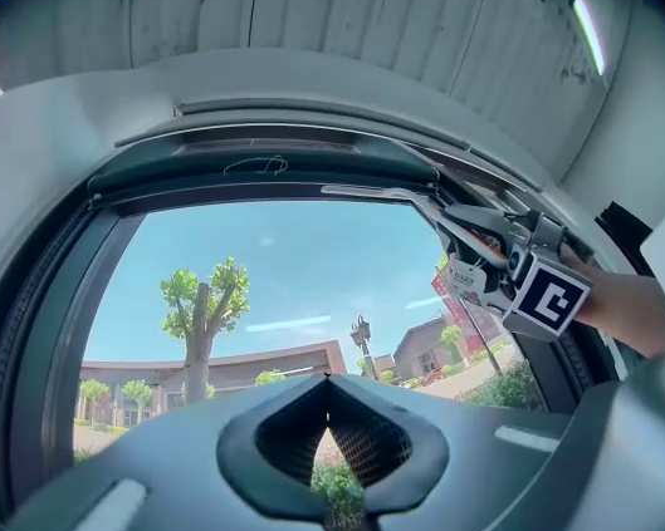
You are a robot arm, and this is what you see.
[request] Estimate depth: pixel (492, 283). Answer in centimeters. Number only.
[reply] 16.1
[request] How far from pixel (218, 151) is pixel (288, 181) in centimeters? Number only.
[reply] 14.6
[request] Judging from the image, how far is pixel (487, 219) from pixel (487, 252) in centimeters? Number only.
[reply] 4.0
